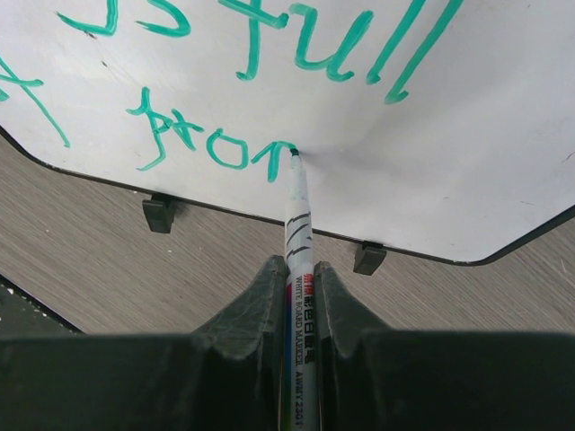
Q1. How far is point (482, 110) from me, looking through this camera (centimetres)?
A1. 12.6

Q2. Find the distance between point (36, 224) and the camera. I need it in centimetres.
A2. 29.8

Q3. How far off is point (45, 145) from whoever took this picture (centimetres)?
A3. 22.9

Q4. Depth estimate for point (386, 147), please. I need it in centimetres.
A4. 15.7

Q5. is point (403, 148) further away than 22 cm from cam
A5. no

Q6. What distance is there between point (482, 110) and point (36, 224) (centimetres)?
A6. 30.8

